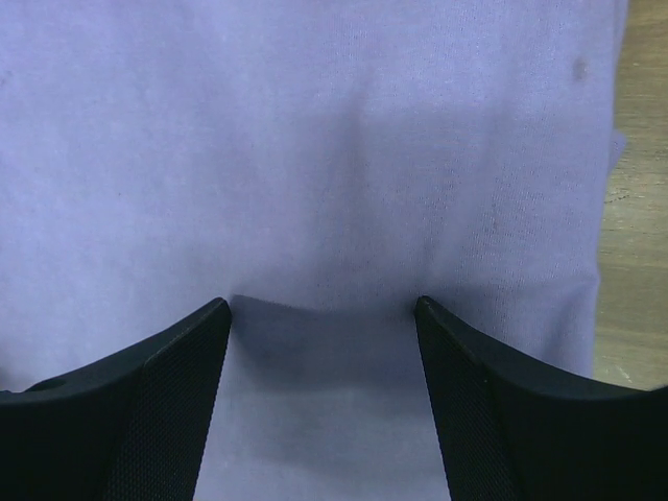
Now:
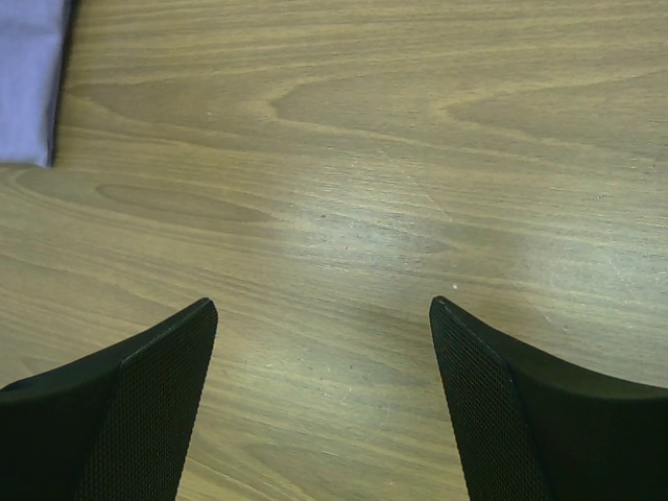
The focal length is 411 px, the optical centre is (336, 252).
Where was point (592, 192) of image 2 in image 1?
[610, 193]
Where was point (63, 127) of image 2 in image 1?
out of view
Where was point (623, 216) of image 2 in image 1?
[652, 224]
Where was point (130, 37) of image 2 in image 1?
out of view
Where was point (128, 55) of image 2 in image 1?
out of view
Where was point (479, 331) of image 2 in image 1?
on the gripper
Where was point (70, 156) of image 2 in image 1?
out of view
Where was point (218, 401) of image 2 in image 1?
hidden
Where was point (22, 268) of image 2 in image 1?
out of view
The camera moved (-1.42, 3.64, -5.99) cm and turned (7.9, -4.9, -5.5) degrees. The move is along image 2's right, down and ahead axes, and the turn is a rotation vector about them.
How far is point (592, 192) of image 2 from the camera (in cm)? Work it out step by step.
Same point in image 1: (610, 193)
Lens distortion: small
Corrected for the turn = (610, 193) rotated by (-7.9, 4.9, 5.5) degrees = (664, 278)
Parallax in y = 278 - 192 = 86 px
Pixels from centre = 278 - 252 = 26 px
Depth = (focal length * move down - pixels from centre * move ahead) / parallax = (411 * 3.64 - 26 * (-5.99)) / 86 = (1496.04 - (-155.74)) / 86 = 1651.78 / 86 = 19.2 cm
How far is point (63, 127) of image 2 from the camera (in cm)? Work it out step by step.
Same point in image 1: out of view, so can't triangulate
Depth by eye ≈ 32.3 cm
